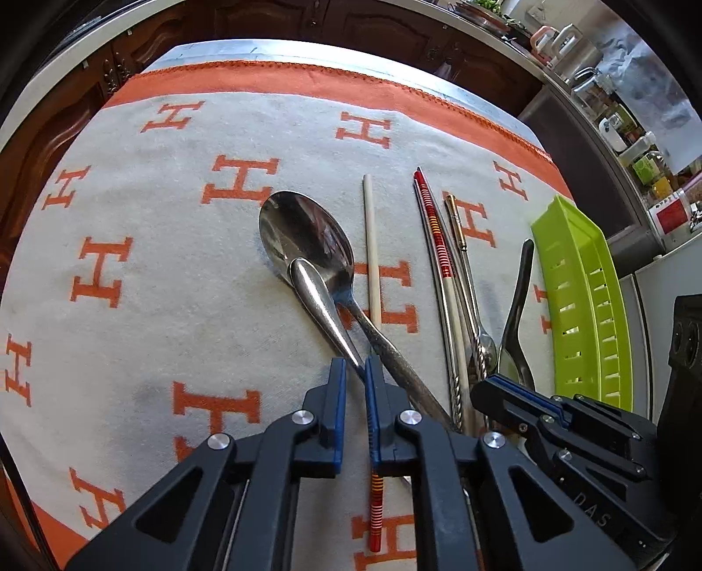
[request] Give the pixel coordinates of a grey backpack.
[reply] I don't see a grey backpack.
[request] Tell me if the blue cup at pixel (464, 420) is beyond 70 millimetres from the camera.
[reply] I can't tell, because I don't see any blue cup.
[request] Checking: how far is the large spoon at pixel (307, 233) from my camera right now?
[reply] 133 millimetres
